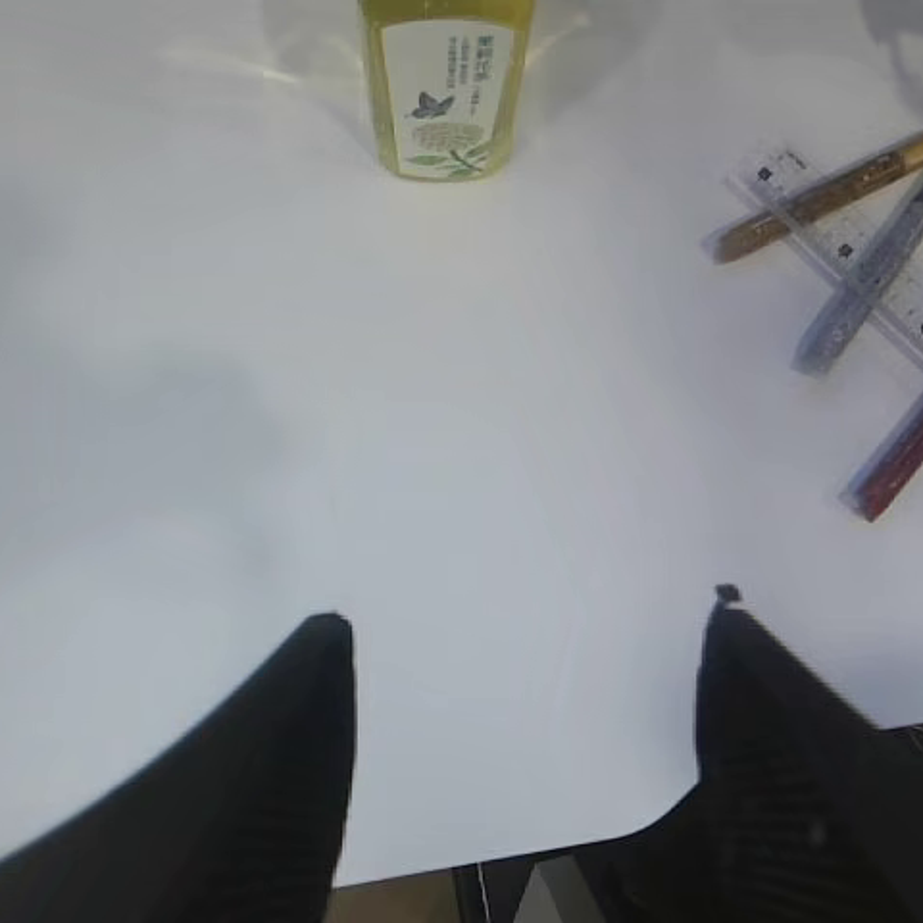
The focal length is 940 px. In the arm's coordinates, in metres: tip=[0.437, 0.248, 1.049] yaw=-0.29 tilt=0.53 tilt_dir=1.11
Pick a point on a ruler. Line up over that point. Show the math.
Ruler: at (918, 316)
Going straight down, the gripper lands at: (451, 608)
Gap right in the image: about 0.213 m
Gap up in the image: about 0.136 m
Image right, in the arm's axes = (cos(yaw), sin(yaw)) = (cos(-0.29), sin(-0.29)) = (0.958, -0.286)
Image up, in the arm's axes = (-sin(yaw), cos(yaw)) = (0.286, 0.958)
Move = gap right * image right + gap up * image up = 0.213 * (0.958, -0.286) + 0.136 * (0.286, 0.958) = (0.243, 0.069) m
Target = tip + move = (0.437, 0.248) + (0.243, 0.069) = (0.680, 0.317) m
Distance to move = sqrt(0.243^2 + 0.069^2) = 0.253 m
Lined up to begin with (within 0.02 m)? 0.253 >= 0.02, so no
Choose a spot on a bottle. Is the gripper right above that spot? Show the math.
Bottle: at (443, 58)
Going straight down, the gripper lands at: (451, 608)
Gap right in the image: about -0.011 m
Gap up in the image: about 0.188 m
Image right, in the arm's axes = (cos(yaw), sin(yaw)) = (cos(-0.29), sin(-0.29)) = (0.958, -0.286)
Image up, in the arm's axes = (-sin(yaw), cos(yaw)) = (0.286, 0.958)
Move = gap right * image right + gap up * image up = -0.011 * (0.958, -0.286) + 0.188 * (0.286, 0.958) = (0.043, 0.183) m
Target = tip + move = (0.437, 0.248) + (0.043, 0.183) = (0.480, 0.431) m
Distance to move = sqrt(0.043^2 + 0.183^2) = 0.188 m
Lined up (within 0.02 m)? 0.188 >= 0.02, so no
